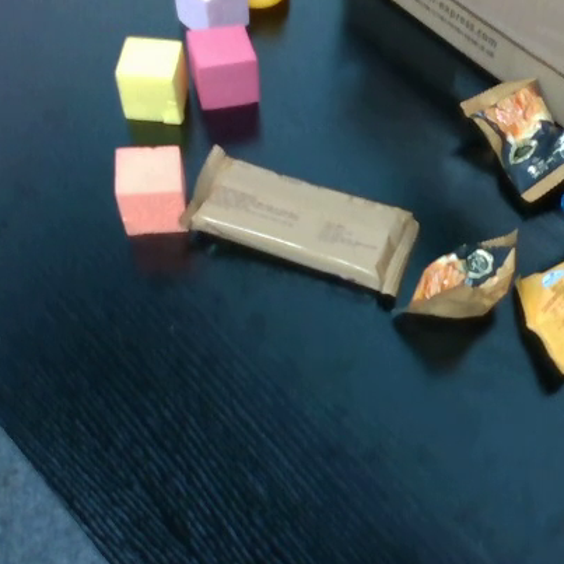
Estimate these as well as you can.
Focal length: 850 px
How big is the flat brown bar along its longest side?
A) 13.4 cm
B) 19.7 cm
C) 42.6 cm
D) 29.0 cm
A
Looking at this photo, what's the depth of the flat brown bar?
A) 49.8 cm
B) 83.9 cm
A
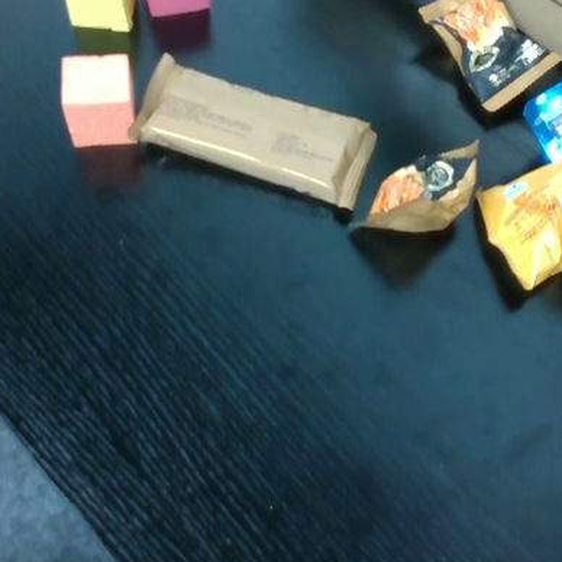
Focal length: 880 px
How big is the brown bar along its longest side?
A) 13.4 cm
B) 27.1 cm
A
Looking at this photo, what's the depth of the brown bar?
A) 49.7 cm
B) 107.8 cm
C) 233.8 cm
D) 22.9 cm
A
